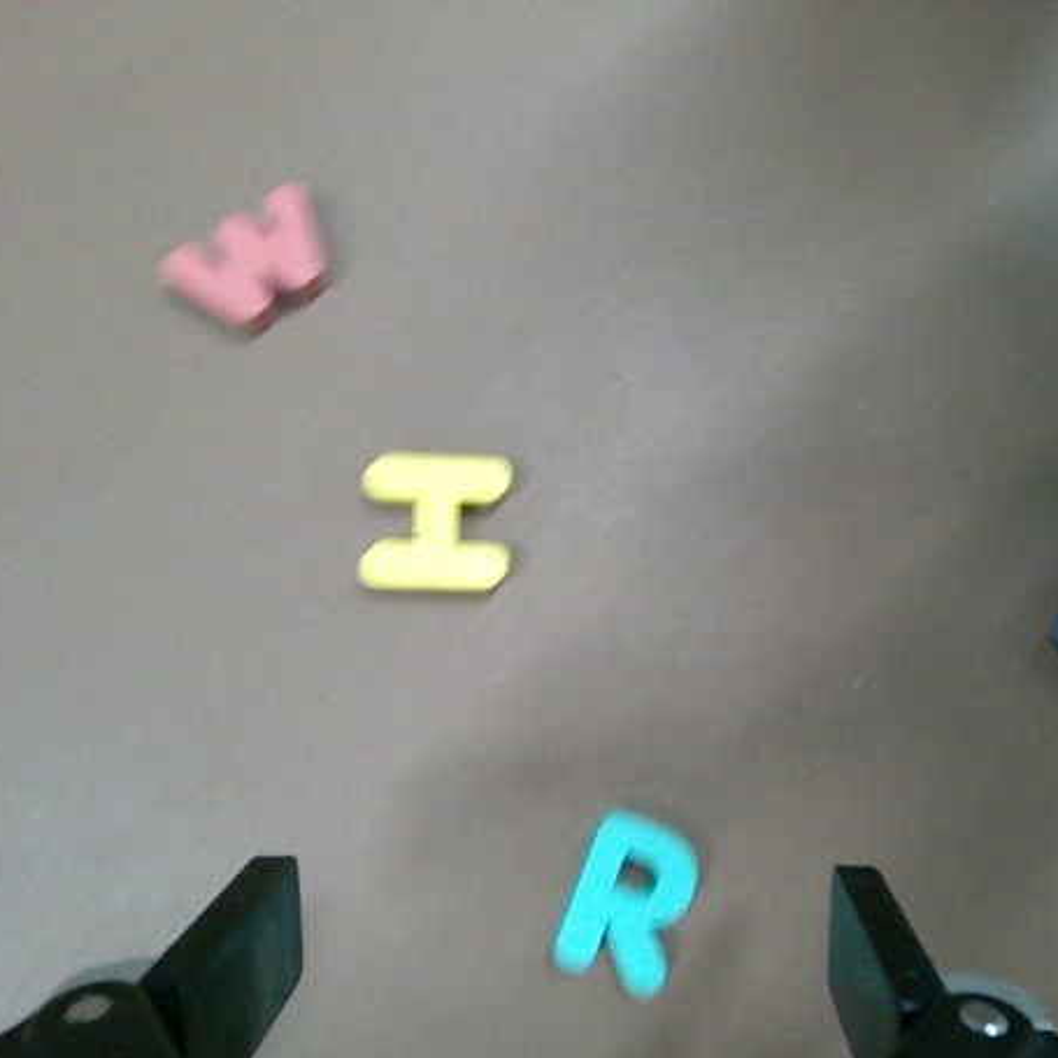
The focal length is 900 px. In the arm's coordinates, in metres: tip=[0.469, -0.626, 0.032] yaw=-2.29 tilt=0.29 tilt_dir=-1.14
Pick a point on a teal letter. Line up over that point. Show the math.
Teal letter: at (628, 898)
Going straight down, the gripper lands at: (557, 874)
Error right in the image ≈ 0.016 m
Error up in the image ≈ -0.005 m
Image right, in the arm's axes = (cos(yaw), sin(yaw)) = (cos(-2.29), sin(-2.29)) = (-0.659, -0.752)
Image up, in the arm's axes = (-sin(yaw), cos(yaw)) = (0.752, -0.659)
Move = error right × image right + error up × image up = 0.016 × (-0.659, -0.752) + (-0.005) × (0.752, -0.659) = (-0.014, -0.009) m
Goal = tip + move = (0.469, -0.626) + (-0.014, -0.009) = (0.455, -0.635) m
Distance to move = √((-0.014)² + (-0.009)²) = 0.017 m
Already lined up (within 0.02 m)? 0.017 < 0.02, so yes
